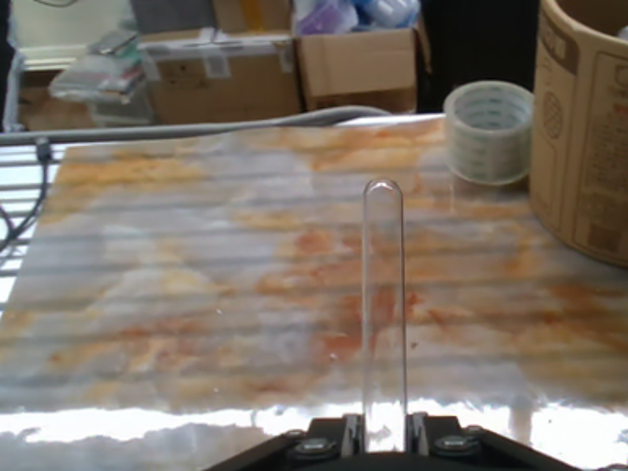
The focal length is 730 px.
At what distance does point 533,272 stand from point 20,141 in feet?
1.899

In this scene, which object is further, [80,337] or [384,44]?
[384,44]

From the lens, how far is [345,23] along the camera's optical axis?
6.562ft

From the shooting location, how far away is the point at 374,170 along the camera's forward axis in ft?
2.467

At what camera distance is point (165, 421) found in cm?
56.8

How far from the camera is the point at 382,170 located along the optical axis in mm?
751

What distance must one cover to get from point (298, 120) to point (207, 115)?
1.415 m

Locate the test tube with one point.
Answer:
(381, 301)

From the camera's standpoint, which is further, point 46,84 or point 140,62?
point 46,84

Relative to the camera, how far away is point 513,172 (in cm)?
70.3

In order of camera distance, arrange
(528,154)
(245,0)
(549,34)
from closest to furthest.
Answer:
(549,34) < (528,154) < (245,0)

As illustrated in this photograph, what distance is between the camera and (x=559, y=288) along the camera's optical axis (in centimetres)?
61.0

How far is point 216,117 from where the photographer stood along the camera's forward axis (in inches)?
86.26

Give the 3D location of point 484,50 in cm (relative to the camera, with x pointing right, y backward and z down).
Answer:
(49.7, -209.0, -54.0)

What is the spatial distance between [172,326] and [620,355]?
1.205 feet

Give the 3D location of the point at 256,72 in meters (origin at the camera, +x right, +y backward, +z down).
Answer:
(-0.159, -2.074, -0.458)

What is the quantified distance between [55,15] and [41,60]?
16.4 cm

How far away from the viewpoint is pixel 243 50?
2036 millimetres
